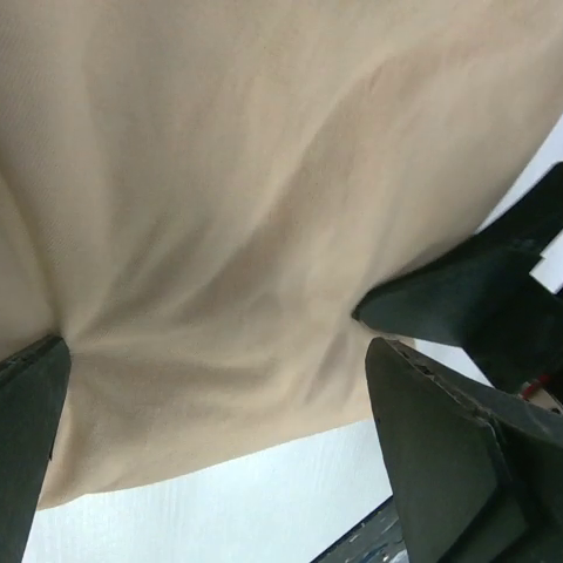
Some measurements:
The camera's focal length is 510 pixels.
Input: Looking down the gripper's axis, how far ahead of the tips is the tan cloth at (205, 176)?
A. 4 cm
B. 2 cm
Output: A
